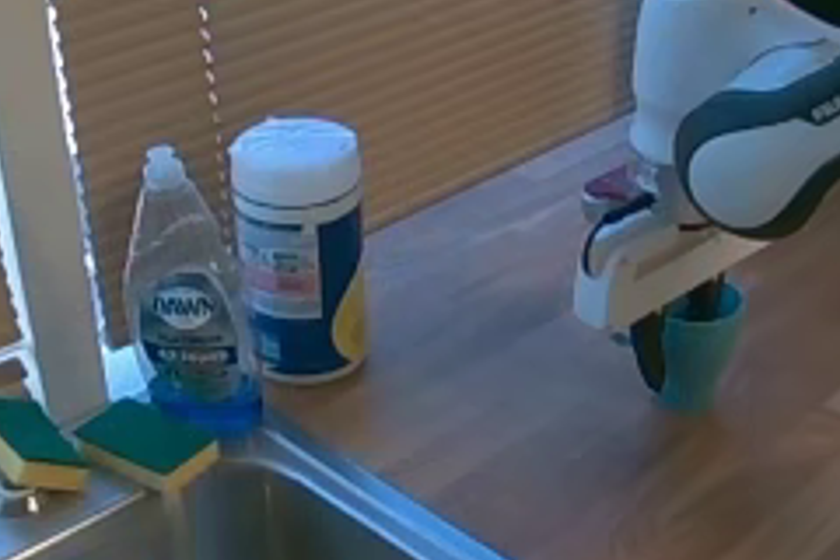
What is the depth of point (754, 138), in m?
0.85
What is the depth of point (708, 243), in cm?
106.5
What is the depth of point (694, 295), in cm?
112.8
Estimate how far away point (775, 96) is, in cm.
83.9
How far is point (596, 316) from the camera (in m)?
1.03
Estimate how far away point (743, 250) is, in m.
1.10
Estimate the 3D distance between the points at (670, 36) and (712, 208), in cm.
13.4
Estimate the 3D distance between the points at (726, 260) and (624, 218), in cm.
12.4
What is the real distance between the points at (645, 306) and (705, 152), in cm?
20.6
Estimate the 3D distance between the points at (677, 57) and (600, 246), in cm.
14.6
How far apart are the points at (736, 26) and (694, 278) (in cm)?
21.9
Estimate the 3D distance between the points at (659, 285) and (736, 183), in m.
0.20
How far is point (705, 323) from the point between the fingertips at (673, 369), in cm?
4.7
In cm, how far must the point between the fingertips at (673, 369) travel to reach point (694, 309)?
5.2
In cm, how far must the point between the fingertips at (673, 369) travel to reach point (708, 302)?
6.6
